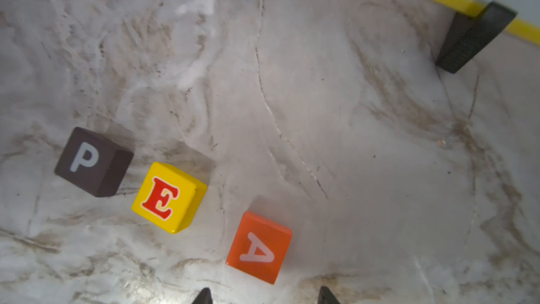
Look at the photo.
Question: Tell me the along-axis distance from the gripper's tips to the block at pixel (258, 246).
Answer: About 2.6 cm.

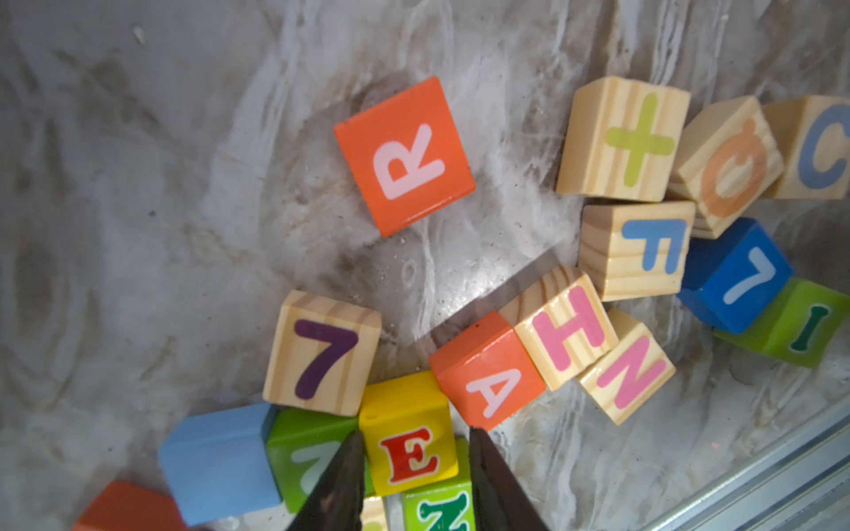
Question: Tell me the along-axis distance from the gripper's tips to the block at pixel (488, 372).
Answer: About 1.3 cm.

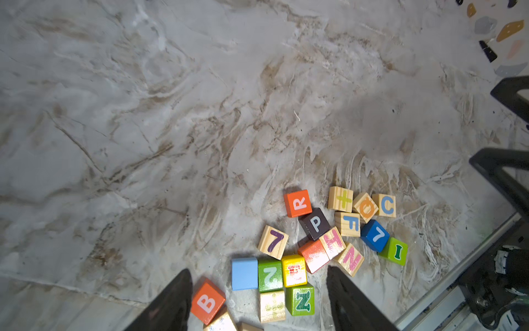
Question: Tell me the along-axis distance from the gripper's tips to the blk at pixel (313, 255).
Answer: About 10.4 cm.

